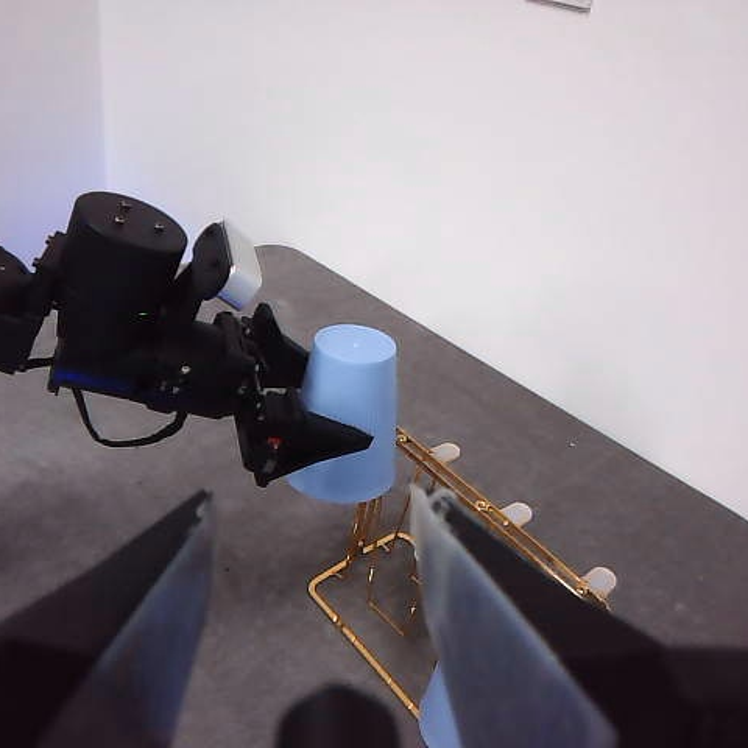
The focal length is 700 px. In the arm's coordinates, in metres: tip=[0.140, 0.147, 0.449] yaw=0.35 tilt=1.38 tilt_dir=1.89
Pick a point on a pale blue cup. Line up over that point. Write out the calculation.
Pale blue cup: at (349, 382)
Spot straight below the gripper: below the image
Gap right in the image ≈ 0.037 m
Gap up in the image ≈ 0.267 m
Image right, in the arm's axes = (cos(yaw), sin(yaw)) = (cos(0.35), sin(0.35)) = (0.939, 0.343)
Image up, in the arm's axes = (-sin(yaw), cos(yaw)) = (-0.343, 0.939)
Move = gap right · image right + gap up · image up = 0.037 · (0.939, 0.343) + 0.267 · (-0.343, 0.939) = (-0.057, 0.263) m
New position = tip + move = (0.140, 0.147) + (-0.057, 0.263) = (0.083, 0.410) m
Length of the move = √((-0.057)² + 0.263²) = 0.269 m
Lined up before the move (within 0.02 m)? 0.269 ≥ 0.02, so no
